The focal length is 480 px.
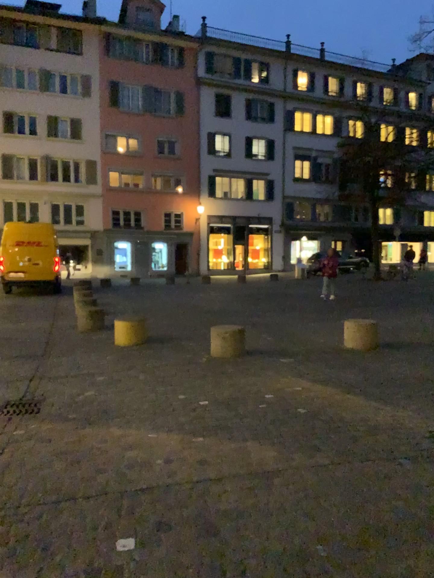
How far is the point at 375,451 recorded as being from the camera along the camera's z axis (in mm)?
3398

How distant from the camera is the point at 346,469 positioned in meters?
3.08

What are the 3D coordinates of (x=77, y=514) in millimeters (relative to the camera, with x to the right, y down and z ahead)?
(-742, 1239, 2572)

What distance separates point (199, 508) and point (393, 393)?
2967 mm

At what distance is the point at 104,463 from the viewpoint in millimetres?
3238

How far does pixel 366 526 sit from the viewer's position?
2.43 metres

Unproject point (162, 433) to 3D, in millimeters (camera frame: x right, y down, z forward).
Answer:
(-416, 1178, 3762)

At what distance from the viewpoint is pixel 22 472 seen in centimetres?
314

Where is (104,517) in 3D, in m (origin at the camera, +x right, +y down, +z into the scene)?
(-0.59, 1.24, 2.54)

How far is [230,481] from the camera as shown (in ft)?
9.62

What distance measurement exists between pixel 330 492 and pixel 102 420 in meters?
2.10

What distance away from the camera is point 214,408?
4.33 meters

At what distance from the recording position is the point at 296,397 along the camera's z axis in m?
4.65

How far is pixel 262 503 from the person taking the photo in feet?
8.70
